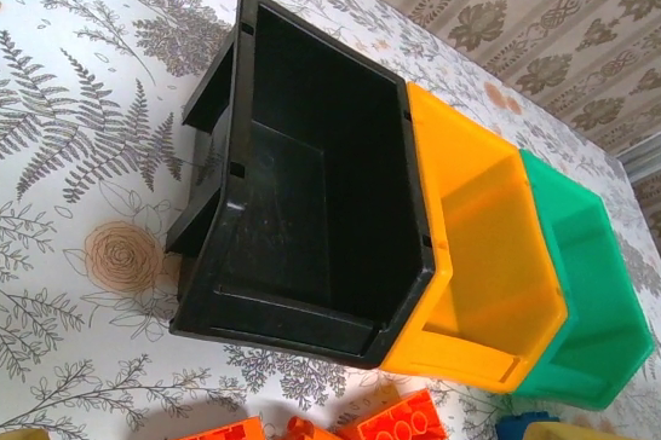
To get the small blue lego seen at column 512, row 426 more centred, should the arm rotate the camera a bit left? No.
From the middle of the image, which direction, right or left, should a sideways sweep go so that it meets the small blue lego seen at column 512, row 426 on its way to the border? Right.
